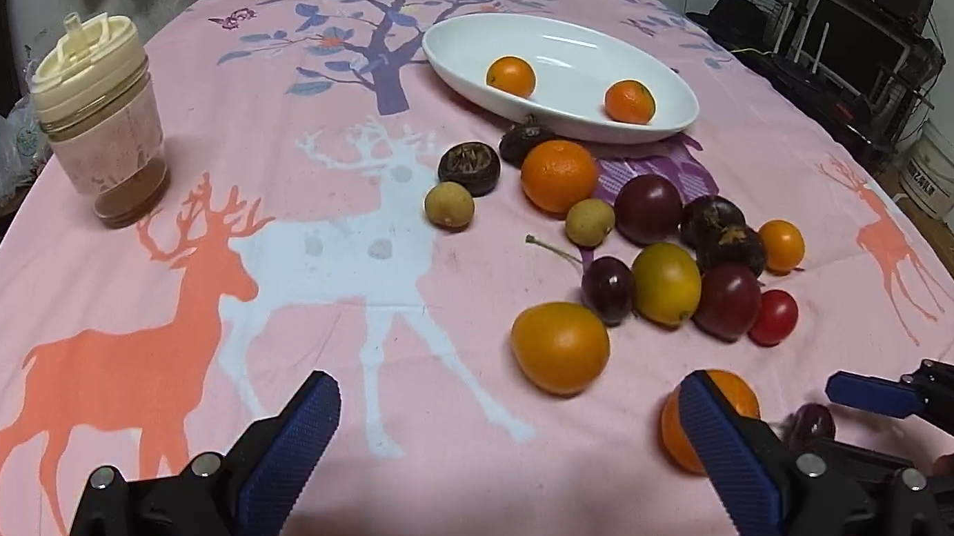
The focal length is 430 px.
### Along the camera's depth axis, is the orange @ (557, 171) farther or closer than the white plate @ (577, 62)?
Closer.

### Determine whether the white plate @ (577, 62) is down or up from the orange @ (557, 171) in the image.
Up.

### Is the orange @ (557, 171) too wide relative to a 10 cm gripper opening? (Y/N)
N.

